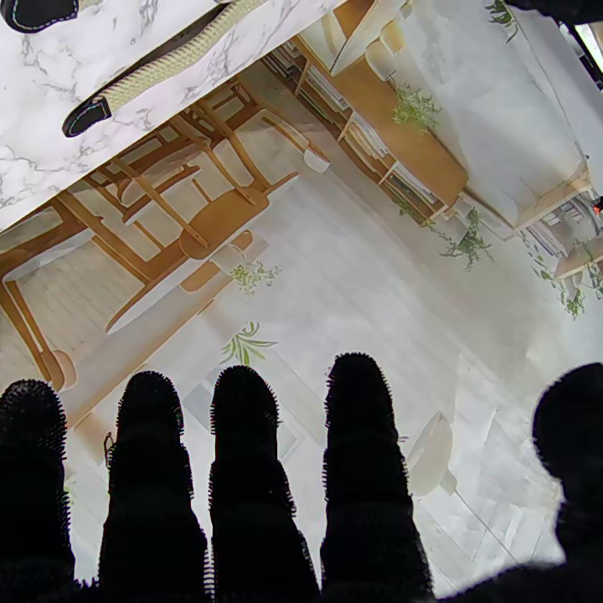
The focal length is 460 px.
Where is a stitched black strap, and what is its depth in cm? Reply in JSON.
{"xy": [91, 111], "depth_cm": 33.2}
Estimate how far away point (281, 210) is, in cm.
73.3
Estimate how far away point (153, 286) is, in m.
0.601
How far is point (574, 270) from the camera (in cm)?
101.7
